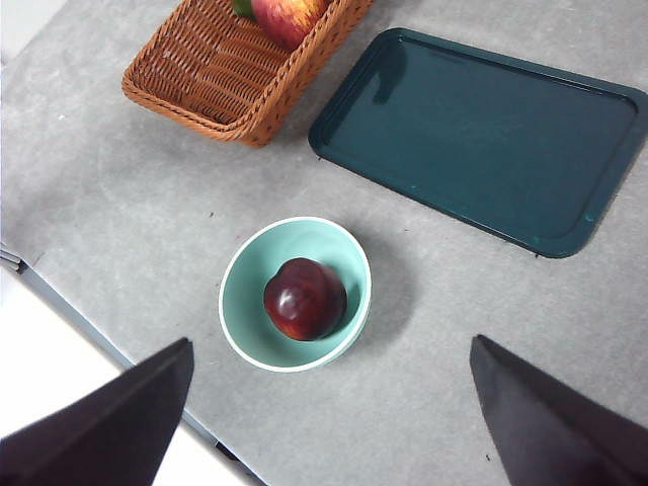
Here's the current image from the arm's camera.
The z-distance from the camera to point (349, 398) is 34.9 centimetres.
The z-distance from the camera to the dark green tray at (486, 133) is 40.2 centimetres.
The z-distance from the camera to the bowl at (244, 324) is 37.1 centimetres.
